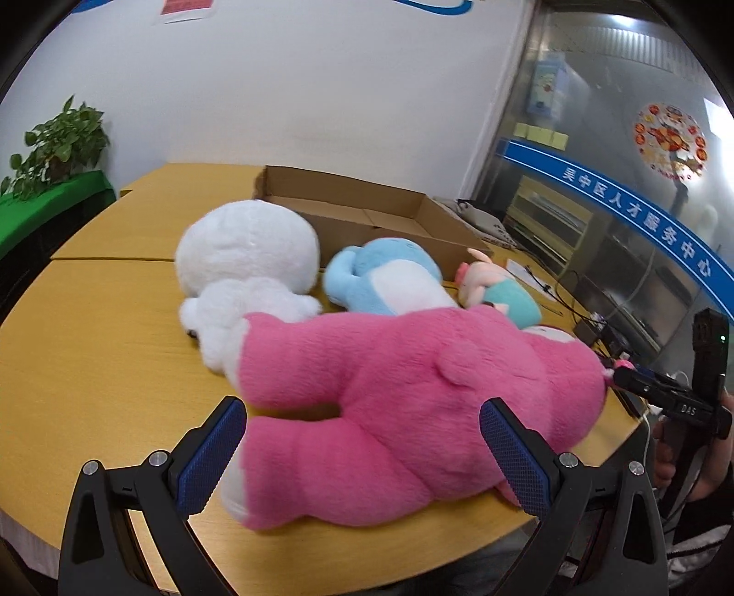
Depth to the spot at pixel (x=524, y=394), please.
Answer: That's 14.3 cm.
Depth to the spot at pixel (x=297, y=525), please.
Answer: That's 14.0 cm.
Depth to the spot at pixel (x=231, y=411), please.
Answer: That's 9.2 cm.
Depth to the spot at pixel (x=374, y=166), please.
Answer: That's 97.6 cm.
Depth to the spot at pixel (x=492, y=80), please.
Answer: That's 80.3 cm.
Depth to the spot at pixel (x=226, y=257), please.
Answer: That's 22.0 cm.
